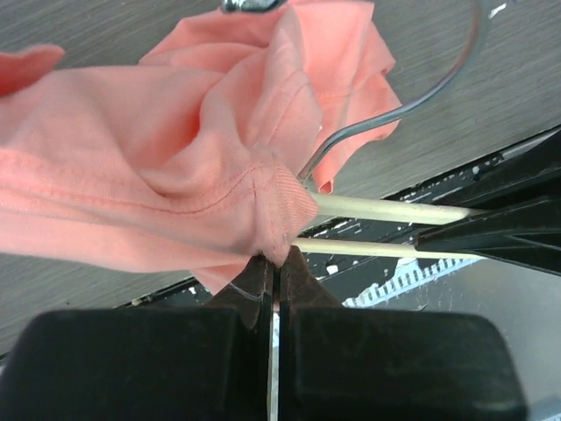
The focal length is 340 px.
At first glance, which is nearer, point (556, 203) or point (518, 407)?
point (518, 407)

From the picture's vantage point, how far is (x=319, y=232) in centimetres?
42.3

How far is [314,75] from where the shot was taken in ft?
0.979

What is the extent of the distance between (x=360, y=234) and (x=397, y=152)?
4.27 inches

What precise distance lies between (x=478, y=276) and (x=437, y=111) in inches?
9.18

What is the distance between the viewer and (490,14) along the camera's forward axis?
0.371 m

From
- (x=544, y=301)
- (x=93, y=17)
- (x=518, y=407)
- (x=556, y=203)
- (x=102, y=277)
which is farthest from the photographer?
(x=544, y=301)

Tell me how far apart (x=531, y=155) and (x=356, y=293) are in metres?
0.341

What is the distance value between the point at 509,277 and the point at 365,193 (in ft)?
0.819

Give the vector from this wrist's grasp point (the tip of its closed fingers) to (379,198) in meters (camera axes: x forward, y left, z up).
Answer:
(0.269, -0.124, 0.033)

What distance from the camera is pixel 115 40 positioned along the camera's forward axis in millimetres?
338

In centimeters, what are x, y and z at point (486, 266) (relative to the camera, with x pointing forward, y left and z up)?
(46.2, -28.0, -7.4)

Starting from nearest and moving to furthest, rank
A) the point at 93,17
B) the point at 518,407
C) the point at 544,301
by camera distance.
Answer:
1. the point at 518,407
2. the point at 93,17
3. the point at 544,301

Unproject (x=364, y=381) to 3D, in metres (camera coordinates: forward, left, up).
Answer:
(0.030, -0.007, -0.015)

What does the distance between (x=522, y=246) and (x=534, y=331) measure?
463mm

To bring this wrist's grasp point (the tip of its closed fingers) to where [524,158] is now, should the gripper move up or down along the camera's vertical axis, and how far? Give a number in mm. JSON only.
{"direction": "up", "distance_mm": 38}

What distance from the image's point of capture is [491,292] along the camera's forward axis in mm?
476

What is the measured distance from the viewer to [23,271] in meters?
0.395

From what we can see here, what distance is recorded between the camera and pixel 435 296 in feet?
1.529

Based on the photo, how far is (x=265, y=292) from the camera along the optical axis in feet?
0.298

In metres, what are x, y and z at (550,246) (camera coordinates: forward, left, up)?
(0.143, -0.114, -0.015)

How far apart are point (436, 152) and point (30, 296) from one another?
20.30 inches

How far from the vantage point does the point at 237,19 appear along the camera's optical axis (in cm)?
32.3

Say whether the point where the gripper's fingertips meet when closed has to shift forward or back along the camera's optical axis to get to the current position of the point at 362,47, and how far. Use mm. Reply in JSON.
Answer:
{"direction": "forward", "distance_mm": 153}

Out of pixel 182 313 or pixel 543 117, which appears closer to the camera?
pixel 182 313

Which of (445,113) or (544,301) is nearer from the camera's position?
(445,113)

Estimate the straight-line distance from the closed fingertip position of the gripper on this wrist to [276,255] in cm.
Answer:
2.9
